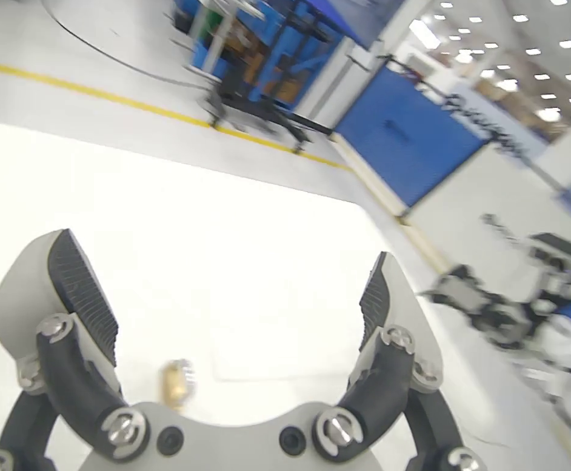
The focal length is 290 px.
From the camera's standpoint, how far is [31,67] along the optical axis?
1.535 metres

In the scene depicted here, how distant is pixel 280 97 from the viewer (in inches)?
140.02

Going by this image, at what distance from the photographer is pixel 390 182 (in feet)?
11.173

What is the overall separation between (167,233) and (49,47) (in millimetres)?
2452

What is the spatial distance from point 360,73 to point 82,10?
305.2cm

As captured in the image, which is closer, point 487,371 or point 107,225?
point 107,225

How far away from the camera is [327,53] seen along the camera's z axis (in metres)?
3.306

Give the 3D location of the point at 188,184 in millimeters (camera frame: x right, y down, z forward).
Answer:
(-167, -89, 489)

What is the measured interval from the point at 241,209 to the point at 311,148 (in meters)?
3.008

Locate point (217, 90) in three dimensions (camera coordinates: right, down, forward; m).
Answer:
(-0.591, -1.273, 2.488)

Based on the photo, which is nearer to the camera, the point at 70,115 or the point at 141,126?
the point at 70,115

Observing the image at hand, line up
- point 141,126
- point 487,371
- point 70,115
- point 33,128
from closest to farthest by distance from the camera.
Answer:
1. point 33,128
2. point 70,115
3. point 141,126
4. point 487,371

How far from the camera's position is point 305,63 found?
3.309m

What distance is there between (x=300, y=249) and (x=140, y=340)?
0.348 m

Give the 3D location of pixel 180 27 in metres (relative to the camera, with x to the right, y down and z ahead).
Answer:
(-1.481, -3.004, 3.952)

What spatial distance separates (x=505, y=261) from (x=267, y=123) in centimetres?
257.8

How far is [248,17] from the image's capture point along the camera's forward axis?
3122 millimetres

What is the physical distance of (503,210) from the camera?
9.003ft

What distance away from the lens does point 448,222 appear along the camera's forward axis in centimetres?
304.0

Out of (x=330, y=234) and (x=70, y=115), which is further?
(x=70, y=115)

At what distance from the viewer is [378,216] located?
3126 mm

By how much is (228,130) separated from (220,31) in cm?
132.0

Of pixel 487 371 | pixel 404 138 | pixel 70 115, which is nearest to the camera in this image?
pixel 70 115
